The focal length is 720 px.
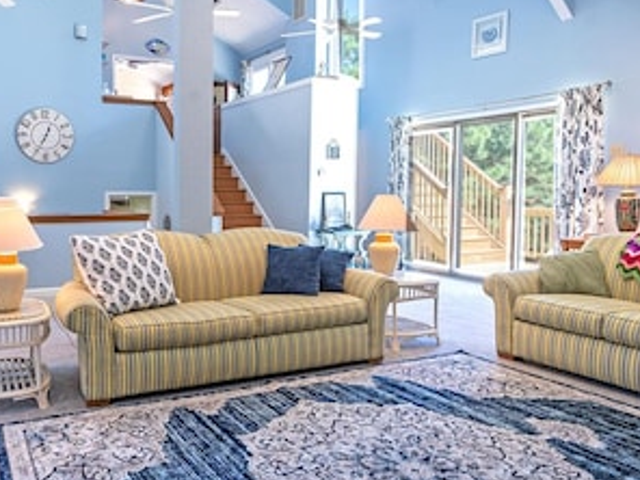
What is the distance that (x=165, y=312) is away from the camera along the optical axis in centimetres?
402

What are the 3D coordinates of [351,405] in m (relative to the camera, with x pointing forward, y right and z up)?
(3.74, 0.16, -0.87)

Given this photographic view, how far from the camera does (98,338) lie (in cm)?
361

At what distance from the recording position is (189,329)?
3.85m

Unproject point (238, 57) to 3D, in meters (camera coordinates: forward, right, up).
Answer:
(13.80, -1.57, 3.45)

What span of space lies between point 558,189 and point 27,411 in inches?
232

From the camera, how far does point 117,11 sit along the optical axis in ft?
41.7

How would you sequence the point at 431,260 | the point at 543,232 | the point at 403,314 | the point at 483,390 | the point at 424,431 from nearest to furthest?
1. the point at 424,431
2. the point at 483,390
3. the point at 403,314
4. the point at 543,232
5. the point at 431,260

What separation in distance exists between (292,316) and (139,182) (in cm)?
567

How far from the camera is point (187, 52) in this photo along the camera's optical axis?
18.5 feet

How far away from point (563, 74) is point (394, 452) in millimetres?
5743

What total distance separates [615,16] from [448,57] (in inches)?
92.5

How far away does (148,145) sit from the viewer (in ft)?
30.9

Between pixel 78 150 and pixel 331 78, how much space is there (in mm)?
3316

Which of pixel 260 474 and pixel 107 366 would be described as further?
pixel 107 366

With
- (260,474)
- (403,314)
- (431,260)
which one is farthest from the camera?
(431,260)

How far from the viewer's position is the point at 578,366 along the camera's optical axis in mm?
4382

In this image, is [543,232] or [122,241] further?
[543,232]

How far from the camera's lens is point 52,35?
8714 mm

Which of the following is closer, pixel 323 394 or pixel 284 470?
pixel 284 470

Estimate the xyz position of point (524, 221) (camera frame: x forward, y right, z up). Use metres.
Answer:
(8.59, 2.34, 0.20)

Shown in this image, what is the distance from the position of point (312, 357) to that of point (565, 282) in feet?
5.94

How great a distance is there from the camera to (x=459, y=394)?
401 centimetres
